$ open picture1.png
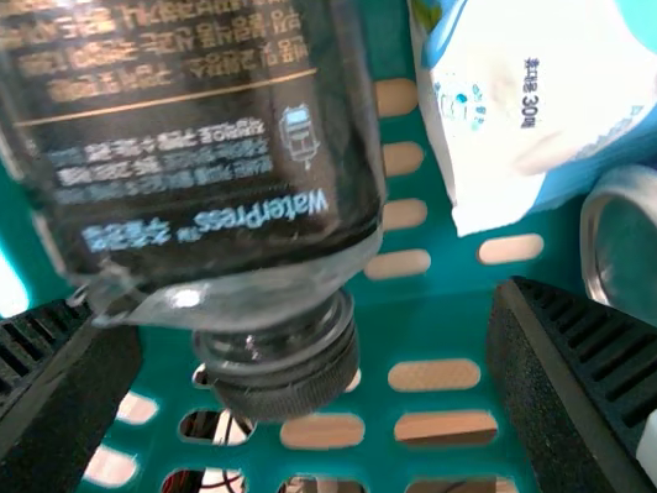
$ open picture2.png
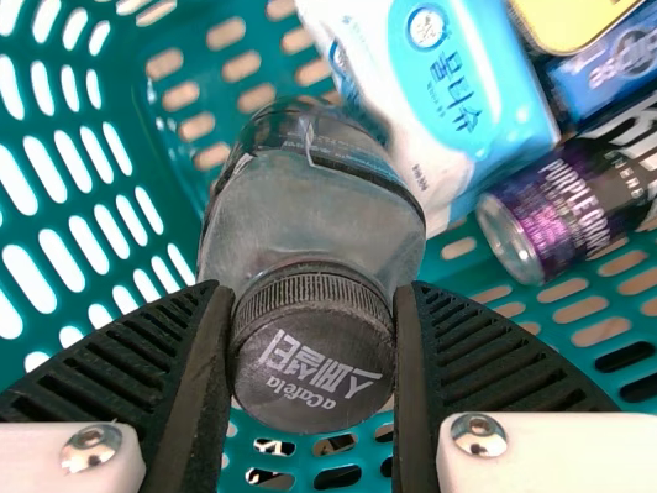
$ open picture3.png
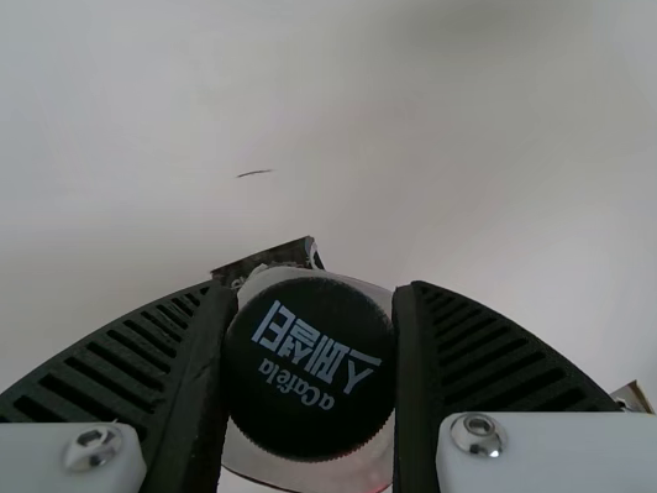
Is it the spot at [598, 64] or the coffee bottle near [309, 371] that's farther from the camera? The spot at [598, 64]
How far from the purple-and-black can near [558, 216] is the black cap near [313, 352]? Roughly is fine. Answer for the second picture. 16 centimeters
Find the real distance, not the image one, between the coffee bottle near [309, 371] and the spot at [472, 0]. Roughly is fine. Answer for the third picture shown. 41 centimeters
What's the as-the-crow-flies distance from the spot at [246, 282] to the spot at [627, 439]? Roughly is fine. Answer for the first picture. 6 centimeters
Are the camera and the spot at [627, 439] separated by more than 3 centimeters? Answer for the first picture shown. Yes
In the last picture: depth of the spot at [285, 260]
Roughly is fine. 33 centimeters
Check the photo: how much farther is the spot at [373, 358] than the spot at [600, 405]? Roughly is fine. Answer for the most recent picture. 3 centimeters
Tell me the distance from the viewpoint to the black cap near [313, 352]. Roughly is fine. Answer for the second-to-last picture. 11 centimeters
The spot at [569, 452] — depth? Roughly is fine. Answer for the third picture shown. 6 centimeters
